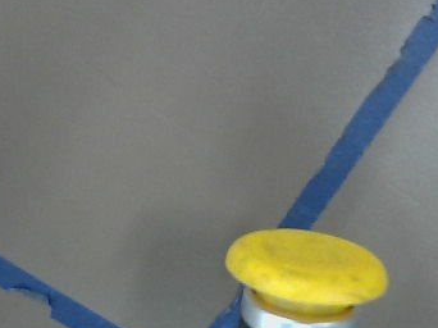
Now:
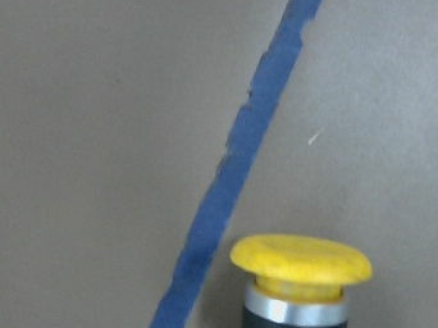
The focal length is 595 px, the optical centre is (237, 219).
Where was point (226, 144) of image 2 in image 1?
[401, 49]
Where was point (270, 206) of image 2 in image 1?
[428, 115]
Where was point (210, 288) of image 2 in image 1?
[356, 179]
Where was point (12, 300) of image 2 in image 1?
[184, 152]
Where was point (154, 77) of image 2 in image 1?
out of view
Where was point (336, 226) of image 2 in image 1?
out of view
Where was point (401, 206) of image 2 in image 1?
out of view
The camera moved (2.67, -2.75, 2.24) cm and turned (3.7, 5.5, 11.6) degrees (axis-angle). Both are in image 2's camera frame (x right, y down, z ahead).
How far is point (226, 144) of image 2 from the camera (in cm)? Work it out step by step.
Same point in image 1: (401, 49)
Lens distortion: small
Corrected for the turn = (401, 49) rotated by (-3.7, -5.5, -11.6) degrees = (307, 70)
Shift in x = 307 - 226 = 81 px
Pixels from centre = 307 - 237 = 70 px
Depth = (focal length · move right - pixels from centre · move ahead) / shift = (595 · 2.67 - 70 · 2.24) / 81 = (1588.65 - 156.8) / 81 = 1431.85 / 81 = 17.7 cm
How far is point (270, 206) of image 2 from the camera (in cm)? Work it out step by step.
Same point in image 1: (428, 115)
Lens distortion: small
Corrected for the turn = (428, 115) rotated by (-3.7, -5.5, -11.6) degrees = (345, 127)
Shift in y = 127 - 206 = -79 px
Pixels from centre = 127 - 219 = -92 px
Depth = (focal length · move down - pixels from centre · move ahead) / shift = (595 · (-2.75) - (-92) · 2.24) / (-79) = (-1636.25 - (-206.08)) / (-79) = -1430.17 / (-79) = 18.1 cm
